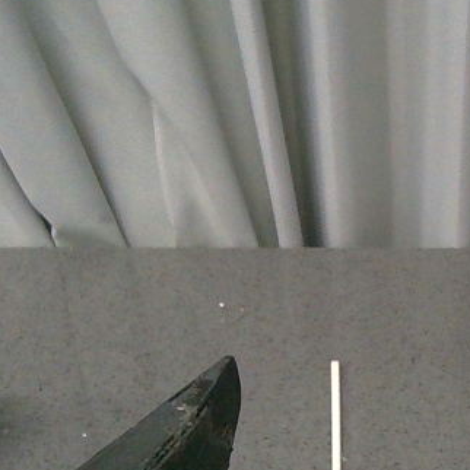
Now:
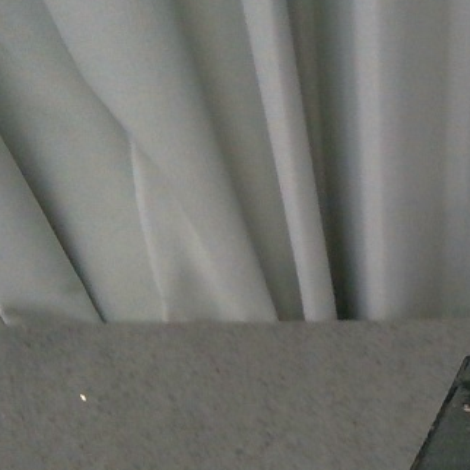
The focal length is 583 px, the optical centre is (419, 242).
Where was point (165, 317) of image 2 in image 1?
[174, 243]
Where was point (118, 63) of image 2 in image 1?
[146, 46]
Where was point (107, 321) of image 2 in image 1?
[130, 246]
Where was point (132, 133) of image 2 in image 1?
[154, 97]
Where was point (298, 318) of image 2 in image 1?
[274, 246]
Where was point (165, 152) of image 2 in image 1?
[177, 111]
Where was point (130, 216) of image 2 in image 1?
[150, 163]
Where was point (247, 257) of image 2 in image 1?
[236, 195]
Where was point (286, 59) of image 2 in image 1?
[261, 45]
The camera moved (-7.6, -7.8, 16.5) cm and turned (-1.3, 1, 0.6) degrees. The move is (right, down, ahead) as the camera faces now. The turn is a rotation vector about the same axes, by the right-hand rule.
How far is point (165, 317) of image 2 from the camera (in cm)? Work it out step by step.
In image 1: (174, 243)
Lens distortion: small
Without the rotation = (174, 243) rotated by (1.3, -1, -0.6) degrees = (162, 232)
Disparity in y = 232 - 317 = -85 px
Pixels from centre = 232 - 242 = -10 px
Depth = (focal length * move down - pixels from centre * move ahead) / disparity = (583 * (-7.8) - (-10) * 16.5) / (-85) = (-4547.4 - (-165)) / (-85) = -4382.4 / (-85) = 51.6 cm
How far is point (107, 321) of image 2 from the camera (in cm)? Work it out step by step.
In image 1: (130, 246)
Lens distortion: small
Without the rotation = (130, 246) rotated by (1.3, -1, -0.6) degrees = (117, 236)
Disparity in y = 236 - 321 = -85 px
Pixels from centre = 236 - 242 = -6 px
Depth = (focal length * move down - pixels from centre * move ahead) / disparity = (583 * (-7.8) - (-6) * 16.5) / (-85) = (-4547.4 - (-99)) / (-85) = -4448.4 / (-85) = 52.3 cm
